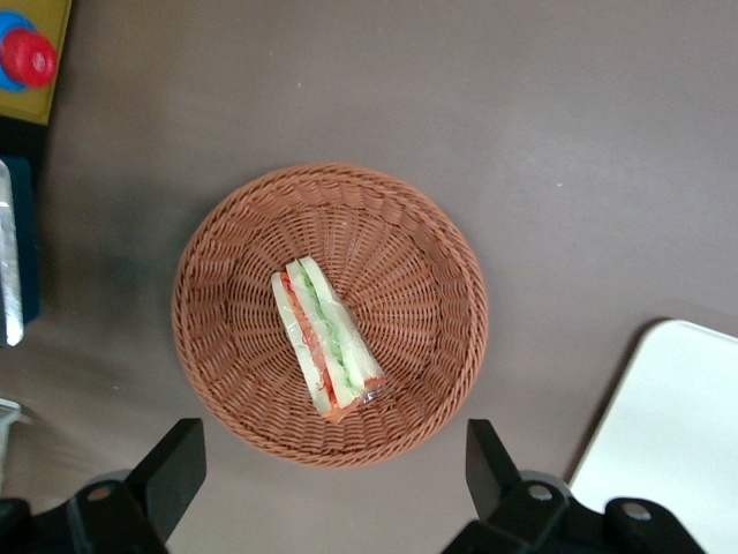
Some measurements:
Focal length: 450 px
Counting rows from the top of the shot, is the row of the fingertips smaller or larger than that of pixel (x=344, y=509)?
The row number is smaller for the fingertips.
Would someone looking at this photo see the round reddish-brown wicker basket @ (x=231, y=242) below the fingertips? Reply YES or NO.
NO.
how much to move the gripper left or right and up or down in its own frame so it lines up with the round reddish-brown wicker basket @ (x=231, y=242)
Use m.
It's 0.120 meters to the left and 0.046 meters up.
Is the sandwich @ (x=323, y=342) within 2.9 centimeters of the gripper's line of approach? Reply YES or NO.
NO.
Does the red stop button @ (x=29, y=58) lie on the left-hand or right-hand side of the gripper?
The red stop button @ (x=29, y=58)? left.
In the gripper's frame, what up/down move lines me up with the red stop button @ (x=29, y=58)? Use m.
The gripper's vertical error to the red stop button @ (x=29, y=58), expressed in its own frame, is 0.195 meters up.
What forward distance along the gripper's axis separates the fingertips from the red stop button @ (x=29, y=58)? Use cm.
22.5 centimeters more.
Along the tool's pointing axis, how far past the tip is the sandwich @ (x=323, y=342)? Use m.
I'd say 0.206 meters.
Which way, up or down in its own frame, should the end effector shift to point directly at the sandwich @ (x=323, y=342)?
For pointing at the sandwich @ (x=323, y=342), the required vertical shift in the gripper frame is down.
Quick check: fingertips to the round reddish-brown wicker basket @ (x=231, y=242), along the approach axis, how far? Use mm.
272 millimeters along the approach axis.
